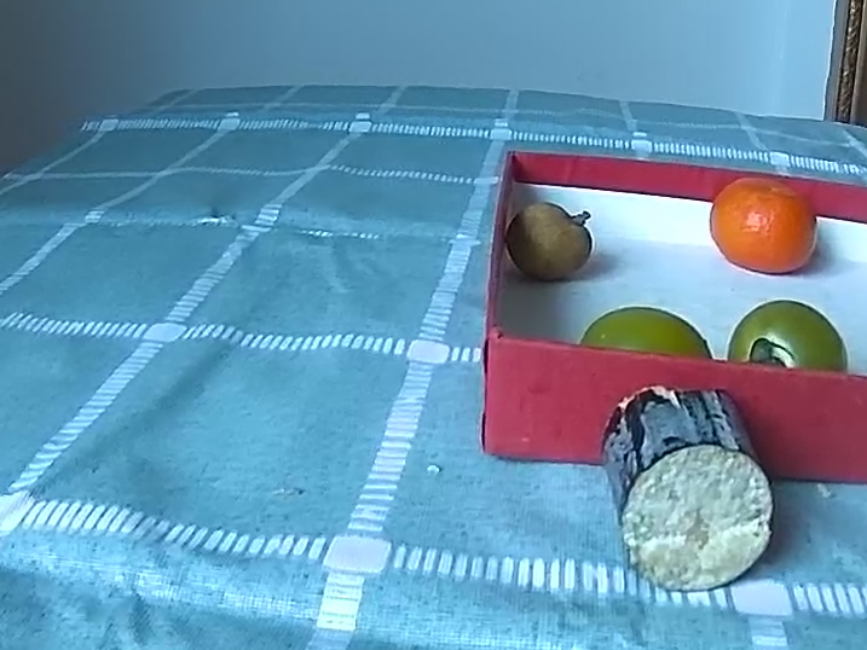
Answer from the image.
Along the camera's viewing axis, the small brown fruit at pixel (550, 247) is 31.8 centimetres out.
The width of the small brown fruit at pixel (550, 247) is 3.1 centimetres.
